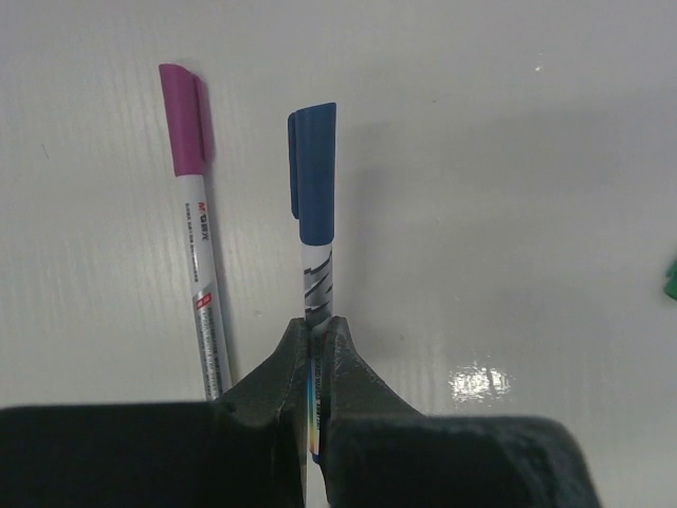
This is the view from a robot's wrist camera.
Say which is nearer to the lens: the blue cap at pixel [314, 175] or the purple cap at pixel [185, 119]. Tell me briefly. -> The blue cap, by the look of it.
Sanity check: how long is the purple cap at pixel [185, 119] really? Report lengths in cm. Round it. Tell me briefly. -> 4 cm end to end.
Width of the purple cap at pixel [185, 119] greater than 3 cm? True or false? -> False
